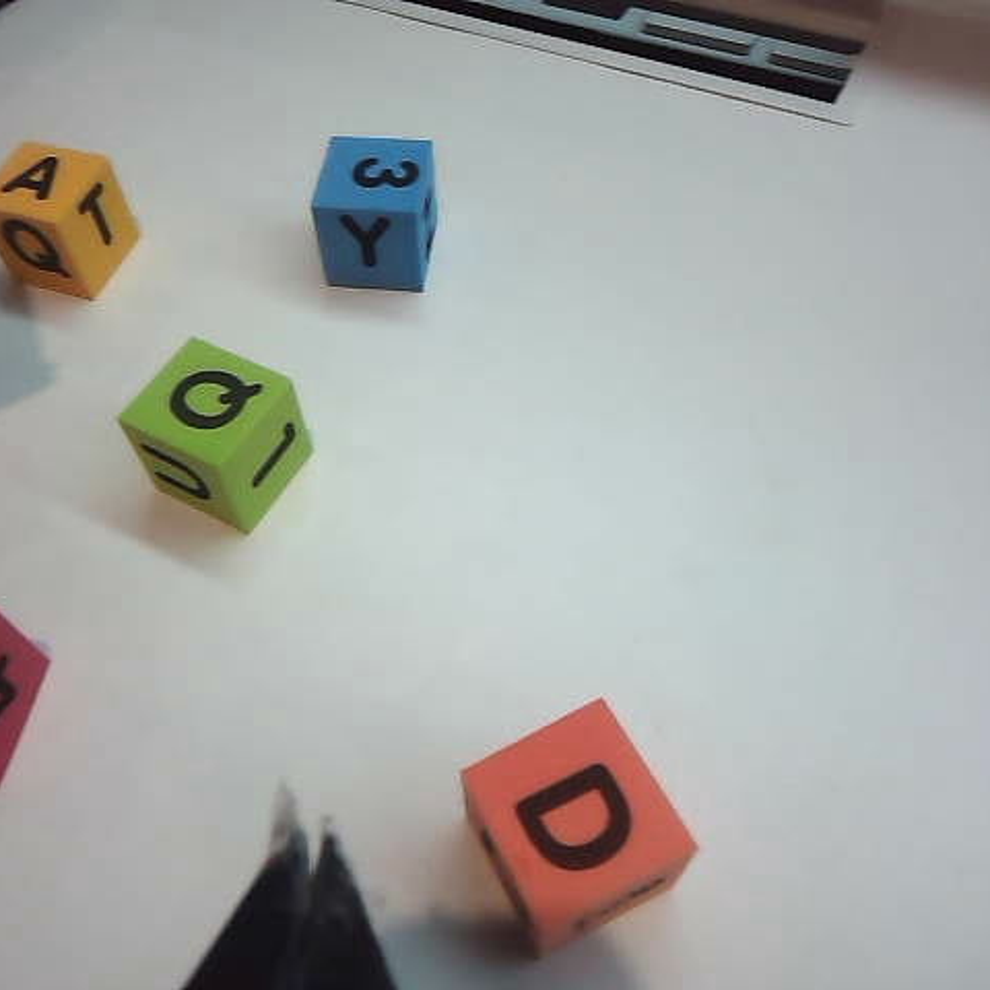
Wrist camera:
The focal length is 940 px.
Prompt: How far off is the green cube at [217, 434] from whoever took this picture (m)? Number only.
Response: 0.364

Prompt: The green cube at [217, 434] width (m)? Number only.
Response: 0.070

